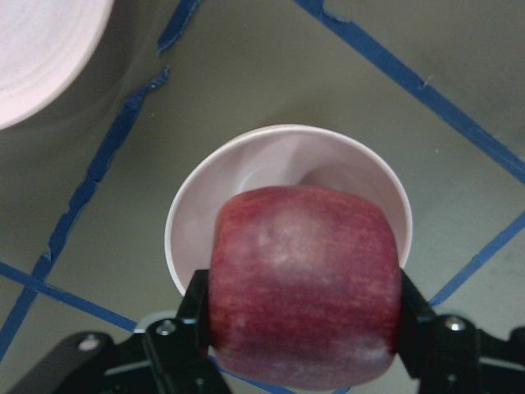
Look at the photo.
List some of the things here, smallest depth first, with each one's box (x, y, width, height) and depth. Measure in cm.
- white plate: [0, 0, 114, 130]; 18.8 cm
- blue tape: [157, 0, 44, 53]; 19.1 cm
- blue tape: [294, 0, 231, 184]; 19.9 cm
- blue tape: [32, 67, 137, 212]; 21.3 cm
- blue tape: [0, 262, 136, 93]; 25.2 cm
- blue tape: [429, 211, 96, 95]; 25.4 cm
- blue tape: [0, 288, 37, 74]; 26.5 cm

